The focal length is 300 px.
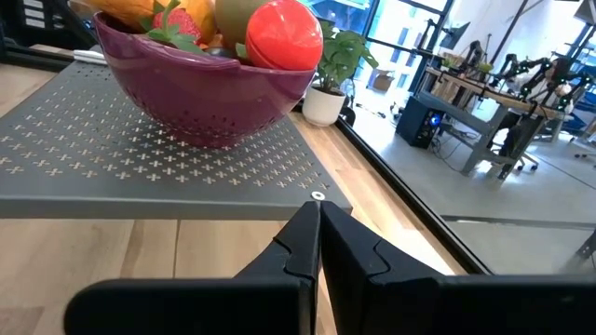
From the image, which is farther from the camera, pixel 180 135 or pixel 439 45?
pixel 439 45

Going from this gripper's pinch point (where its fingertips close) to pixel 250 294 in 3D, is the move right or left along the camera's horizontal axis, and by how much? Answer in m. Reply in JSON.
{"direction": "left", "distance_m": 0.016}

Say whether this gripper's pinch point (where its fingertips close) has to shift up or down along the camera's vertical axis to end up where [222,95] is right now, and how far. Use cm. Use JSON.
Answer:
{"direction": "up", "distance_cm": 5.6}

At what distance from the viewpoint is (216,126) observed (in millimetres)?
181

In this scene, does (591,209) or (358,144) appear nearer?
(358,144)

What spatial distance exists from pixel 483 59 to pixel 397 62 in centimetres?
122.9

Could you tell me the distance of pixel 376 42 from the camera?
455.1 centimetres

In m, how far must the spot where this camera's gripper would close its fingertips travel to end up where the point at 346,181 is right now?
0.428

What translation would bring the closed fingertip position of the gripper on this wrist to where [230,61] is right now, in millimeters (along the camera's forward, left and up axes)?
(43, 44, 71)

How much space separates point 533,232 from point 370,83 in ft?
10.946

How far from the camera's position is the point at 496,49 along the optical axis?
3.732 meters

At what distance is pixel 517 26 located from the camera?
3.623 meters

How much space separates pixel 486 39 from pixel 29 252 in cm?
472.9

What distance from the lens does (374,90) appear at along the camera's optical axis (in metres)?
5.148

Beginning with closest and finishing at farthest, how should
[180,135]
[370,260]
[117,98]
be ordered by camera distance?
[370,260], [180,135], [117,98]

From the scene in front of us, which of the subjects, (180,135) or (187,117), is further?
(180,135)

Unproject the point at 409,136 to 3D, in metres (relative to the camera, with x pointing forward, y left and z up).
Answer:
(3.773, -1.402, 0.363)

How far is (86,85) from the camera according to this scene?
26.2 cm

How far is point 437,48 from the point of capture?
4327 mm

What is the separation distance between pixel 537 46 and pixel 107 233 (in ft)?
15.455

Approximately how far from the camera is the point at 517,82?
3.371 meters

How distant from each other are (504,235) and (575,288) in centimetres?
287.0

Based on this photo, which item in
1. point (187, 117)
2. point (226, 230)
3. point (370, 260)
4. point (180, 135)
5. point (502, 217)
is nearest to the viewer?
point (370, 260)

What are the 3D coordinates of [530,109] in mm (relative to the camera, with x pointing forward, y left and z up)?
(3097, -2413, 579)

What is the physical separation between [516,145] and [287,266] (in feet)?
13.596

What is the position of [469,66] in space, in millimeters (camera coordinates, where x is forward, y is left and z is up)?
(3674, -2115, 1208)

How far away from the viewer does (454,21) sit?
4.086m
